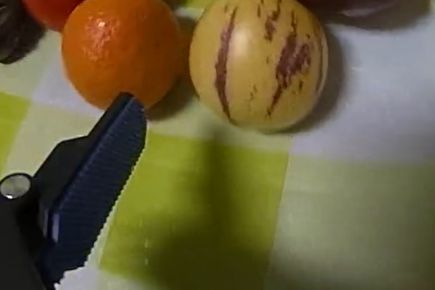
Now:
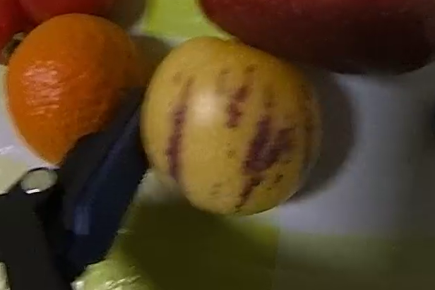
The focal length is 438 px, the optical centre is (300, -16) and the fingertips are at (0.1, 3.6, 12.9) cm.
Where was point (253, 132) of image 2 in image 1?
[283, 43]
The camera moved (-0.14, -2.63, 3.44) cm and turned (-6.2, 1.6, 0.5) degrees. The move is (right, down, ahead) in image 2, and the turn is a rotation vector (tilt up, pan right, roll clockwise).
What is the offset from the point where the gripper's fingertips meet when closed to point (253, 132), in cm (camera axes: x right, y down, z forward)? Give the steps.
Same point in image 1: (283, 43)
Lens distortion: small
Corrected for the turn = (283, 43) rotated by (6.2, -1.6, -0.5) degrees = (271, -5)
Shift in y = -5 - 132 = -137 px
Pixels from centre = -5 - (-16) = 11 px
Depth = (focal length · move down - pixels from centre · move ahead) / shift = (438 · (-2.63) - 11 · 3.44) / (-137) = (-1151.94 - 37.84) / (-137) = -1189.78 / (-137) = 8.7 cm
Right of the camera ≈ -1.0 cm
Down from the camera ≈ 3.1 cm
From the fingertips = (right, down, depth) - fingertips = (-1.0, 3.1, 8.7) - (0.1, 3.6, 12.9) = (-1.1, -0.5, -4.2) cm
Would closing now pinch that exact spot? maybe
